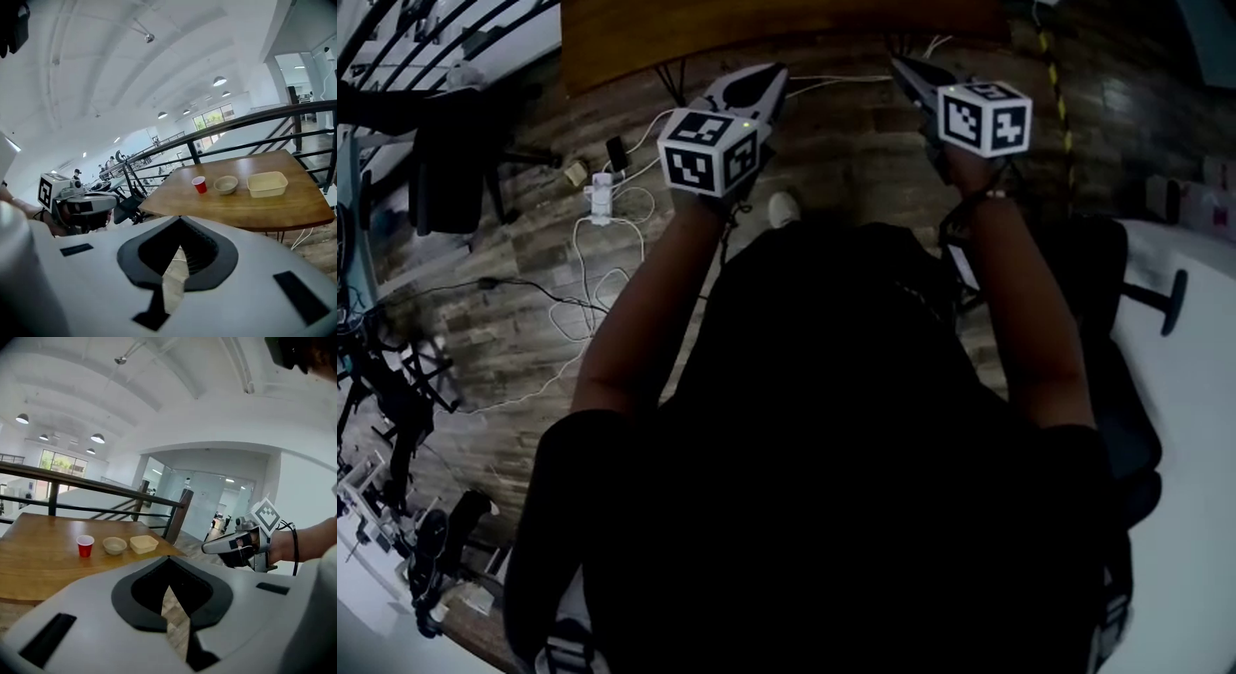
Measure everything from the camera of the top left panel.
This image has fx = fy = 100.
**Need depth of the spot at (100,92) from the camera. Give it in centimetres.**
About 285.5 cm.

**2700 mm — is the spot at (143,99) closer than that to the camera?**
No.

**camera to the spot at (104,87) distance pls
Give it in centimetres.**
About 274.3 cm.

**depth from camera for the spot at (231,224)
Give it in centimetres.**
About 26.9 cm.

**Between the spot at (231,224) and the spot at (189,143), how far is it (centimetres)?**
About 83.9 cm.

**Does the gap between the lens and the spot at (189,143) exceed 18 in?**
Yes.

